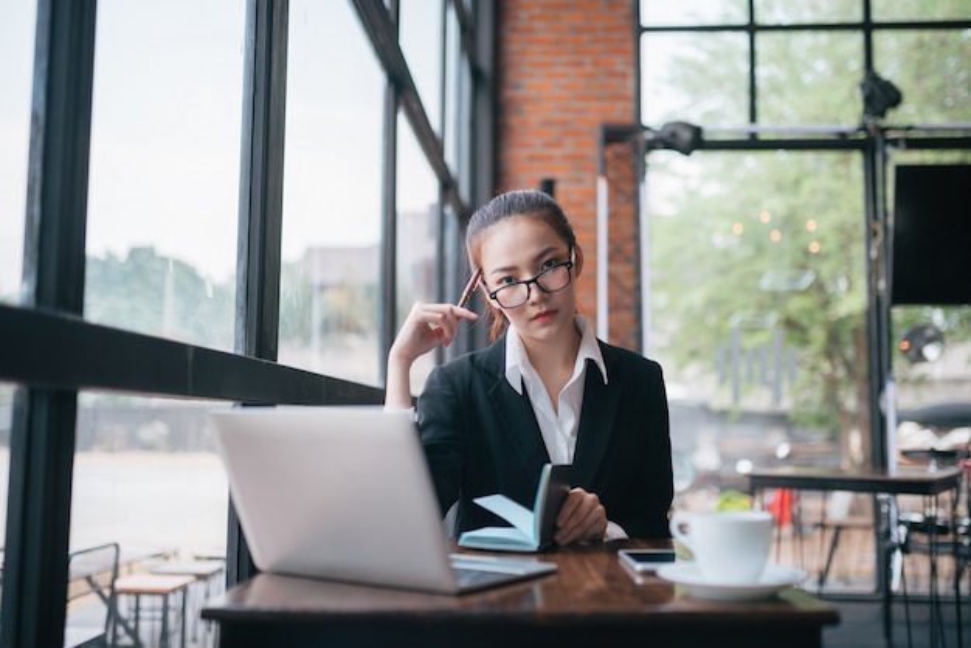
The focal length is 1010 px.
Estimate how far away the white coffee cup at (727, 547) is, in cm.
100.4
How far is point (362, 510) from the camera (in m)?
1.038
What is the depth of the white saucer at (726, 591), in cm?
99.1
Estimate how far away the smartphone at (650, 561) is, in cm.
122.3
